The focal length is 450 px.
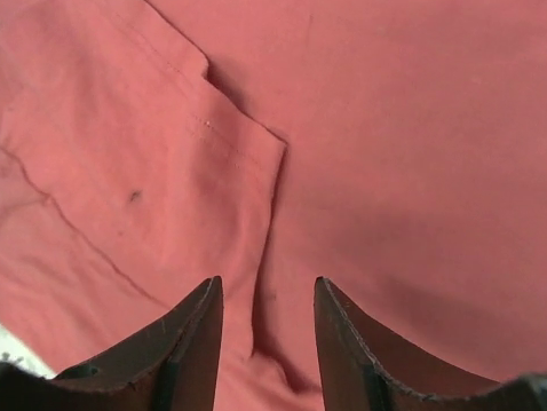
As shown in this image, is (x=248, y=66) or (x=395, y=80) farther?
(x=248, y=66)

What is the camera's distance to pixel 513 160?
0.479 feet

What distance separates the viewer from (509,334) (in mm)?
154

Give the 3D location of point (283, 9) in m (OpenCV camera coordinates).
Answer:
(0.004, -0.076, 0.181)

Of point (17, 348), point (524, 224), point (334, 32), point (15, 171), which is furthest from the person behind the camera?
point (17, 348)

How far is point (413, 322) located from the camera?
0.562 feet

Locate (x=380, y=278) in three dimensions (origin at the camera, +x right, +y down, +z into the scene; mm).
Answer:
(42, 29, 176)

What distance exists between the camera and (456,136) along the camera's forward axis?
0.154m

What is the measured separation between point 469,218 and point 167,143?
139 mm

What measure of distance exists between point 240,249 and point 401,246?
7.3cm

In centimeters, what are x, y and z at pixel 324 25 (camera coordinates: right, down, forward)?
(1.9, -6.7, 17.3)

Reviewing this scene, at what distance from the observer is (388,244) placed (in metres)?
0.172

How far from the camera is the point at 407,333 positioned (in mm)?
173

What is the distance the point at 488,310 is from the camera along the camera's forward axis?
0.157m

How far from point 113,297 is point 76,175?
0.075 metres

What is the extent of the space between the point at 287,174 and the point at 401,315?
7.3cm

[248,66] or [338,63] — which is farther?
[248,66]

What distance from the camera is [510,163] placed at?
0.146 m

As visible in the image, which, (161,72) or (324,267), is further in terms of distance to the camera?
(161,72)

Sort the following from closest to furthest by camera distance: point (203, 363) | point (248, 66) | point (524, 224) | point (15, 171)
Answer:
point (203, 363) < point (524, 224) < point (248, 66) < point (15, 171)

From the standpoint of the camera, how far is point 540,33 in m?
0.137

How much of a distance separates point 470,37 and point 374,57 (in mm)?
32
